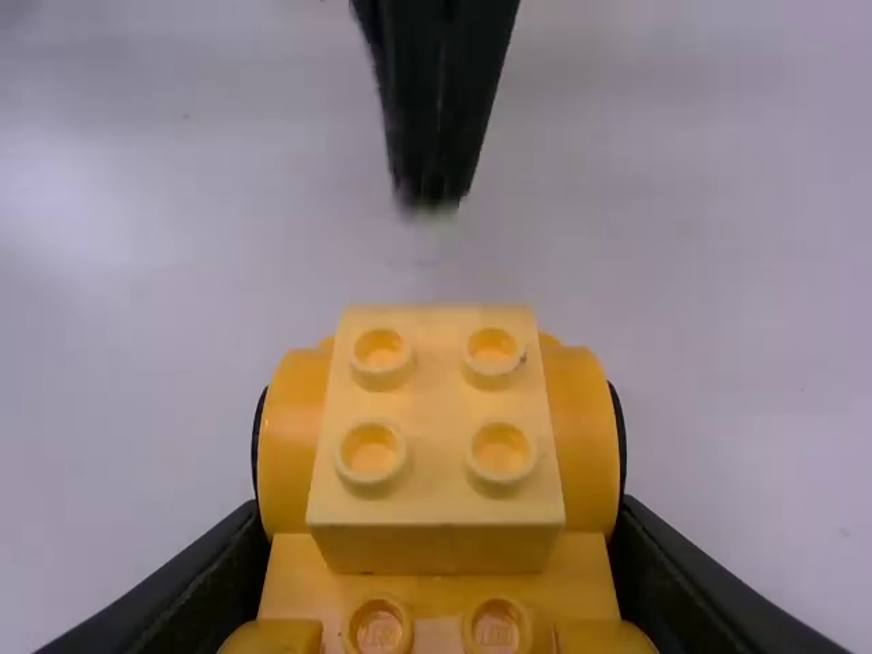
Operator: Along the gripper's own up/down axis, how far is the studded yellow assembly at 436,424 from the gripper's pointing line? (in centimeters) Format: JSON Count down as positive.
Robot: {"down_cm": -3.1}
